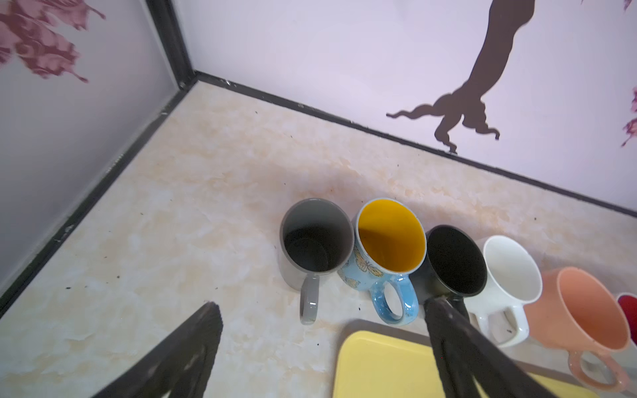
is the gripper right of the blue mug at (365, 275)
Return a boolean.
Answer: false
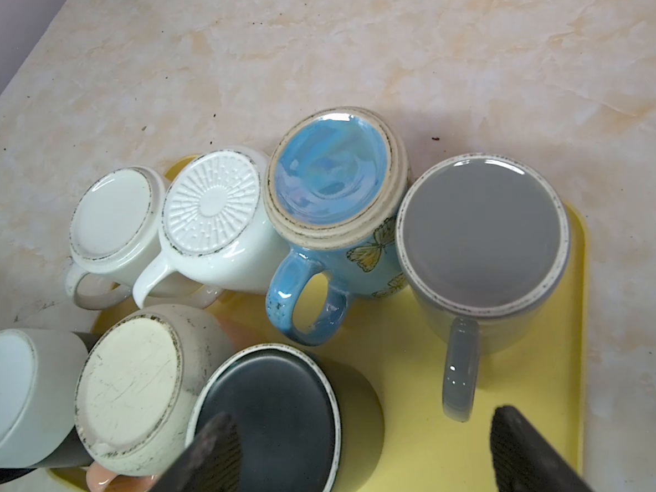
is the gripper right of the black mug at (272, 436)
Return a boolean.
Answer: true
